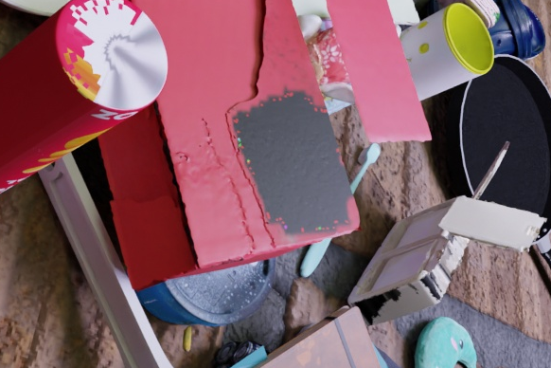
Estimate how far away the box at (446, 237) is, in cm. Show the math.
Edges: (367, 322), (522, 209)
Real size ≈ 17.5 cm
Size in the image = √((522 - 367)² + (322 - 209)²) = 192 px
Focal length ≈ 870 px
Depth = focal length · real size / size in the image = 870 · 17.5 / 192 = 79.3 cm
